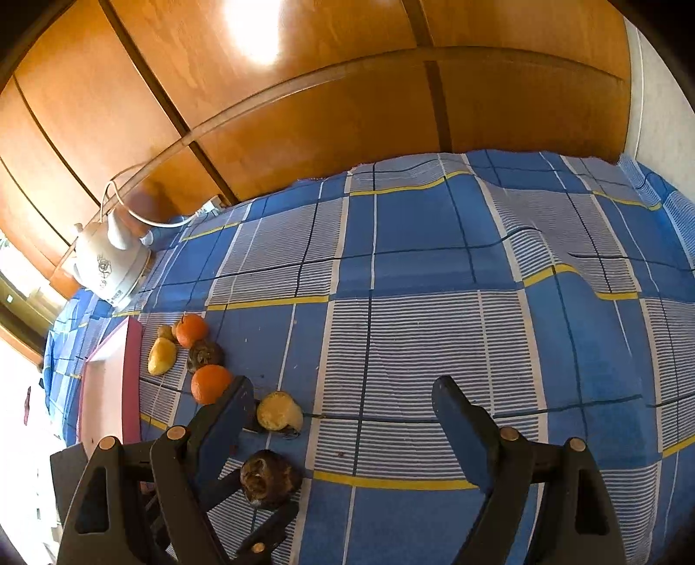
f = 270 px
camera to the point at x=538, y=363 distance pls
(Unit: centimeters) 16
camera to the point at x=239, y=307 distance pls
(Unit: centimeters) 29
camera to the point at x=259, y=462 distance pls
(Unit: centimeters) 16
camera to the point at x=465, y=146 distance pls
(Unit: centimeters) 32
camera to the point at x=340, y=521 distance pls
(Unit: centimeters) 14
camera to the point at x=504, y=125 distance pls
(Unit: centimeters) 27
